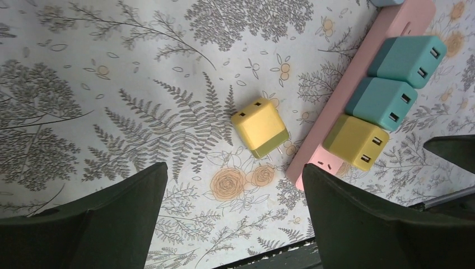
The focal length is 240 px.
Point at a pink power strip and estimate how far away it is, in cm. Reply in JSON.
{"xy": [403, 19], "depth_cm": 23.2}
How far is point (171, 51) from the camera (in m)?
0.203
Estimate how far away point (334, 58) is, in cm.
25.4
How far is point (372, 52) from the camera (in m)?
0.237
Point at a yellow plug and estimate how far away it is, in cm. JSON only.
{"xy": [257, 123], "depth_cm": 22.0}
